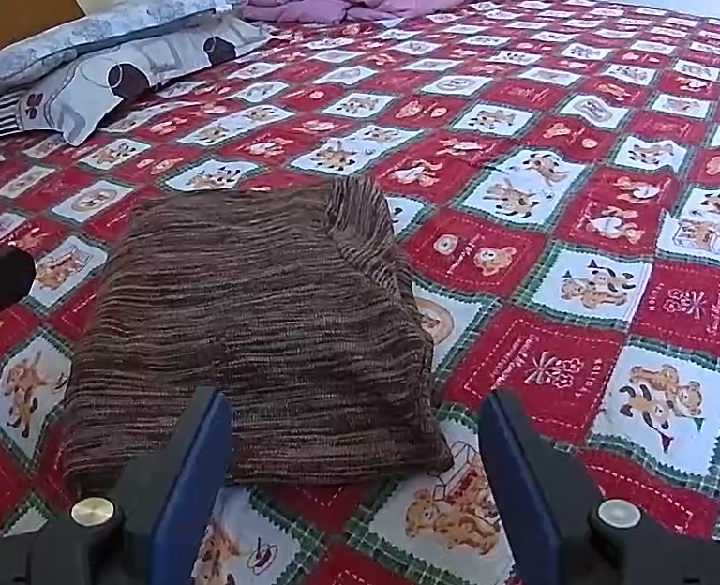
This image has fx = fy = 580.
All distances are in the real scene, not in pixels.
line length the point at <87, 185> to the point at <391, 180> = 0.33 metres
the point at <280, 147> camera depth = 0.61 metres
the point at <280, 147> to the point at <18, 54> straight line = 0.49 metres
lens-to-point at <87, 185> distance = 0.57 metres
lens-to-point at <535, 5> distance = 1.25 metres
the point at <704, 487> distance from viewpoint = 0.23 metres
